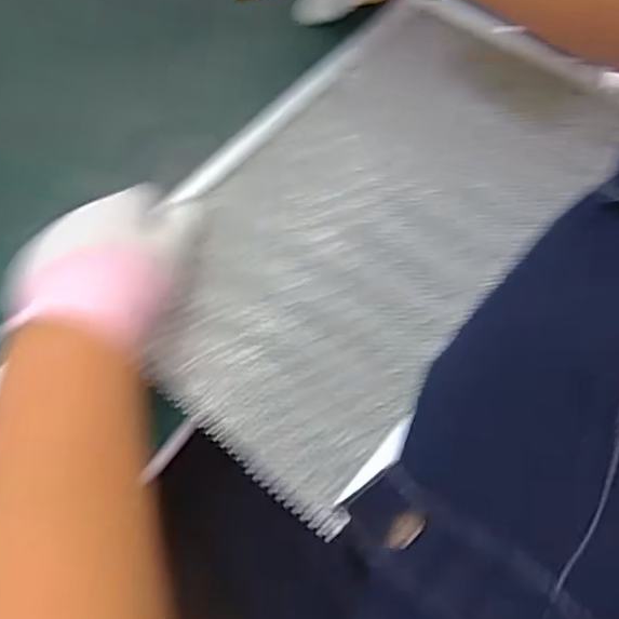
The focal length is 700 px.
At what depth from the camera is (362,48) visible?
19.02 inches

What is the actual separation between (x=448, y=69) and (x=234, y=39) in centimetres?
16.4

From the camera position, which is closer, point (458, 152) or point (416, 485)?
point (416, 485)

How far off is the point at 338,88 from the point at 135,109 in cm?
16.1

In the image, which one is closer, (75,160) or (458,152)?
(458,152)

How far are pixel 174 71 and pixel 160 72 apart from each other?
11 mm

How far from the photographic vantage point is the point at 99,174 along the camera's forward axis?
53.8 cm

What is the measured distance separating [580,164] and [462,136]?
0.078 meters

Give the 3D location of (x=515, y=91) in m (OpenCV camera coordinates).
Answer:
(0.140, -0.148, 0.470)

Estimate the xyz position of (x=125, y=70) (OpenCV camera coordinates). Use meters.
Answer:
(-0.140, -0.183, 0.529)

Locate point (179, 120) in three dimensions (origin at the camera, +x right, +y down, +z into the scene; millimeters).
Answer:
(-99, -144, 529)

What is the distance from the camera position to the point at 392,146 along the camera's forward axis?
471 mm

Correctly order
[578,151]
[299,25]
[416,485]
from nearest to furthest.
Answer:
[416,485]
[578,151]
[299,25]

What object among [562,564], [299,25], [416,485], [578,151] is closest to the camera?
[562,564]

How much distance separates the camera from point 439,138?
471mm

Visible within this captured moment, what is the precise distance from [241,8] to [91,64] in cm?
12.2

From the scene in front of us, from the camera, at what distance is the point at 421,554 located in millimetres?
237

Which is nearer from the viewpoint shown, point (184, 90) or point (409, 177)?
point (409, 177)

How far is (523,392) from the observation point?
11.99 inches

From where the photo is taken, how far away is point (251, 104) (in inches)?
20.46

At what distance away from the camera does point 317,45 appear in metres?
0.504

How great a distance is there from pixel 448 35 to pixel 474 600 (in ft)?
1.291

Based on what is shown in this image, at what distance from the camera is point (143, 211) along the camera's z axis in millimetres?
400
